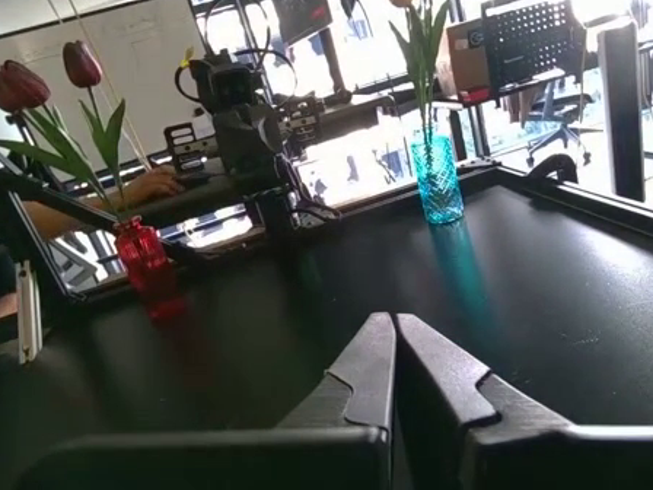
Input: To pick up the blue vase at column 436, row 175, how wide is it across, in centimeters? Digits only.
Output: 5.3
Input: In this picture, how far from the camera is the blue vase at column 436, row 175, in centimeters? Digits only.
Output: 64.9
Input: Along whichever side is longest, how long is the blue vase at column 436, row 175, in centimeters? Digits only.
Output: 12.0
